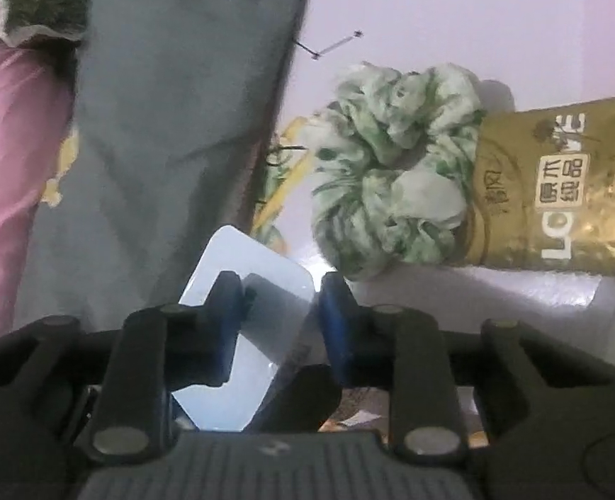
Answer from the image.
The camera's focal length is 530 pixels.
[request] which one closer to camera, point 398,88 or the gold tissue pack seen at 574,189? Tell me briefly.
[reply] Looks like the gold tissue pack seen at 574,189.
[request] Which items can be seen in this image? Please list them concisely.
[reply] Gripper, pale rectangular object, scrunchie, gold package, grey and pink materials
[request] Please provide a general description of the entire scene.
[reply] A dark robotic gripper occupies the lower part of the view, with a pale, flat, rounded rectangular object between its fingers. Beyond it, a green and white scrunchie and a gold package lie on a light, glossy surface. Grey and pink materials that resemble fabric are visible on the left.
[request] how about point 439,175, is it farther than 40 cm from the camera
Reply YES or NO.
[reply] NO
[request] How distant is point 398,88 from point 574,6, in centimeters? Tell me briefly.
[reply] My estimate is 9 cm.
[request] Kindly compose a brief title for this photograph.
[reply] Gripper Above a Cluttered Surface
